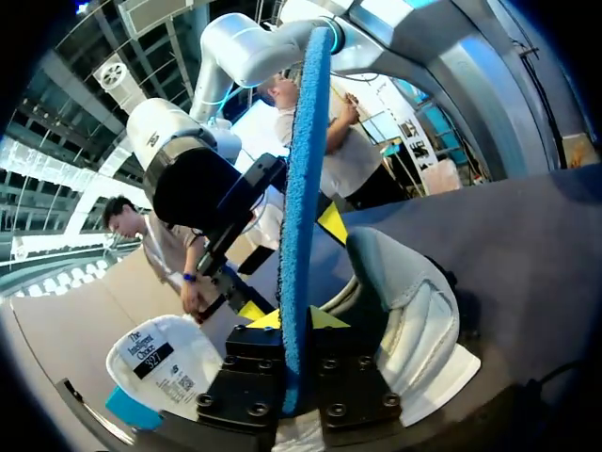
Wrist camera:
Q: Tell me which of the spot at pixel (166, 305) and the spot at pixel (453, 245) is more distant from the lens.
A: spot at pixel (166, 305)
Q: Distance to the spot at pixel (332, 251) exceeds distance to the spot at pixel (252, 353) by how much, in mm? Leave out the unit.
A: 385
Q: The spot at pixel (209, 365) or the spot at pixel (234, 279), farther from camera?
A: spot at pixel (234, 279)
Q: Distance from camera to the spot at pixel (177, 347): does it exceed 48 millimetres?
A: yes
